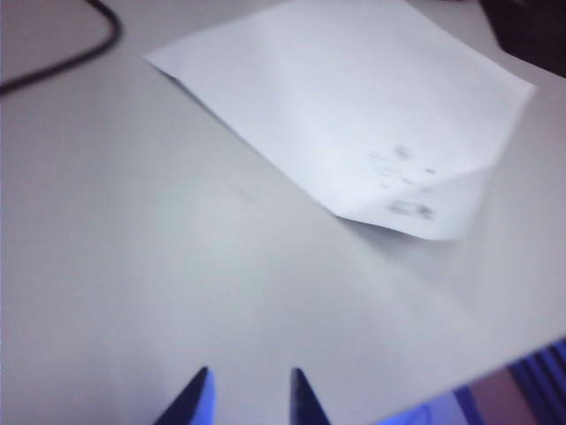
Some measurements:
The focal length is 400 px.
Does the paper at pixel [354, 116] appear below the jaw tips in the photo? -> No.
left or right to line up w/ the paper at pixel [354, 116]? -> It's right for the paper at pixel [354, 116].
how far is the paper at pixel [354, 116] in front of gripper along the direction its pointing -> 8.2 inches in the pointing direction.
